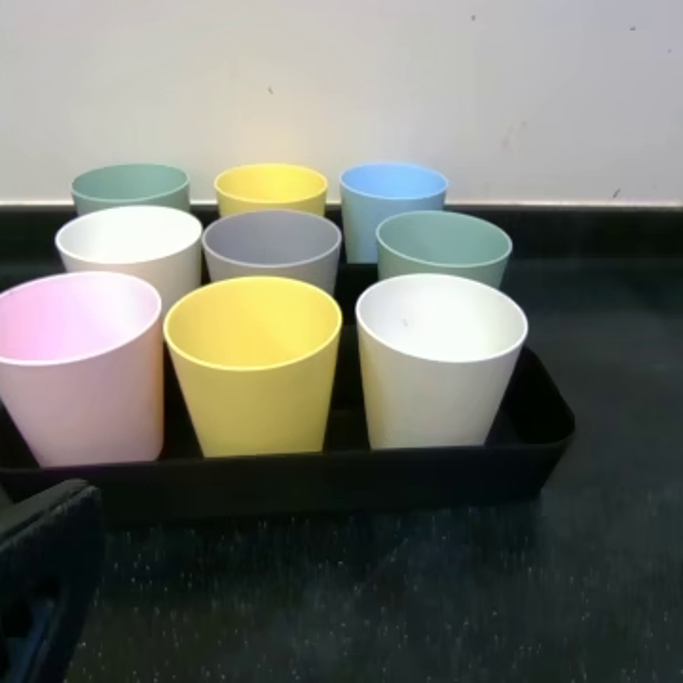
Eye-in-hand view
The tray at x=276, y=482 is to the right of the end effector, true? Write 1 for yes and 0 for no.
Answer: 0
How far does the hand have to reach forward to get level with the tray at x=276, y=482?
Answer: 136 mm.
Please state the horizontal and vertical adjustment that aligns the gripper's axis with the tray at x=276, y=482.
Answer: Left by 47 mm, down by 97 mm.
